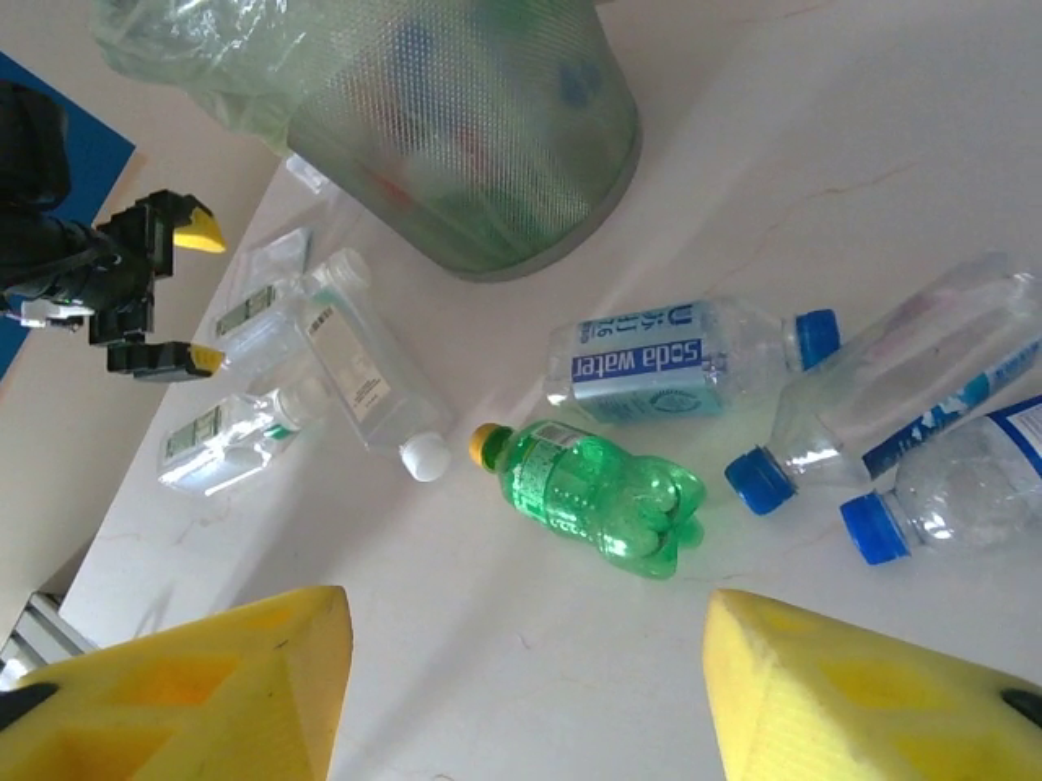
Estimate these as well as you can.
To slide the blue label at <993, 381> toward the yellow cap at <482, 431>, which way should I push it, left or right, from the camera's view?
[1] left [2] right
1
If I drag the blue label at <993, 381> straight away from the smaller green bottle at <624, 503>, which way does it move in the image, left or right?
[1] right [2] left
1
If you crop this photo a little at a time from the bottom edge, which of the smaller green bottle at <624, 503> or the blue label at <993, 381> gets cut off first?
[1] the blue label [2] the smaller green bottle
2
